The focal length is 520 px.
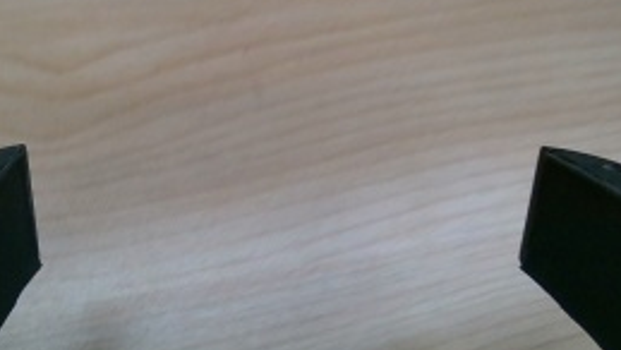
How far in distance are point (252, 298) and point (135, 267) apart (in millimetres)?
29

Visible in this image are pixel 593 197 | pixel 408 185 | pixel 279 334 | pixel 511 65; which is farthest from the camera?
pixel 511 65

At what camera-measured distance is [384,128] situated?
0.154 meters

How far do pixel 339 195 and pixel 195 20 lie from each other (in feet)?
0.247

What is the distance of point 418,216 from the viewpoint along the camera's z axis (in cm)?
14.2

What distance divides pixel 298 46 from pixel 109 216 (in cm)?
7.9

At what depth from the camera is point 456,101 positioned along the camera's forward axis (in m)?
0.163

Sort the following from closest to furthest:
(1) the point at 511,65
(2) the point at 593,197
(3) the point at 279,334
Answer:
(2) the point at 593,197, (3) the point at 279,334, (1) the point at 511,65

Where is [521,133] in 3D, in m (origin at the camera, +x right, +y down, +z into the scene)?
(0.060, -0.013, 0.161)

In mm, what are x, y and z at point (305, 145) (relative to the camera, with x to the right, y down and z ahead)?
(-2, -9, 147)

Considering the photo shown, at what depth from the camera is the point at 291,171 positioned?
0.142 m

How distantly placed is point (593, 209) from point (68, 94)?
13.0 centimetres

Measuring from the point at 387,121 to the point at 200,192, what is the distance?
0.192ft

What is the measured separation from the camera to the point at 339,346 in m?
0.123

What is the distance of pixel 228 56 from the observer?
0.521ft

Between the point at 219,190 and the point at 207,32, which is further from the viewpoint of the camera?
the point at 207,32

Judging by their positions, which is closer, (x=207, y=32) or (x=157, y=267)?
(x=157, y=267)

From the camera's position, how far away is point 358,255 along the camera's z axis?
0.440 feet

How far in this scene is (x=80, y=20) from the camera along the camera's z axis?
0.158 meters

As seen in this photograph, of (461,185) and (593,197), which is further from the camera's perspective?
(461,185)

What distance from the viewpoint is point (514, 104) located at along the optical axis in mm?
166

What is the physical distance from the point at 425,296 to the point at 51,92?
0.116 meters

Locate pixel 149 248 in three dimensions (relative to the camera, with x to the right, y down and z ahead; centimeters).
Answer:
(-4.0, 1.8, 12.6)
